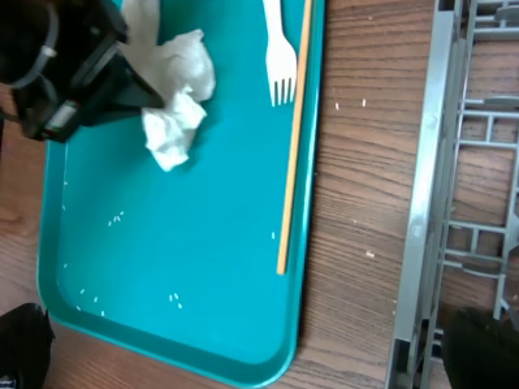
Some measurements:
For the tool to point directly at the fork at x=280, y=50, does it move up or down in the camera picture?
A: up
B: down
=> A
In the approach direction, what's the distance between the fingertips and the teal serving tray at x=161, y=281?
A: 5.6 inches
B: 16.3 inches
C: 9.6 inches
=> C
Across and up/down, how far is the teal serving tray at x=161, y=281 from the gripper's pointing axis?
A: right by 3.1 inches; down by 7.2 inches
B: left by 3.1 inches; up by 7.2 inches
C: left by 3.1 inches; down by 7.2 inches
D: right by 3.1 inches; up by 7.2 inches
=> C
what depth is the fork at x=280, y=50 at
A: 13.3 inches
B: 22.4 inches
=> A
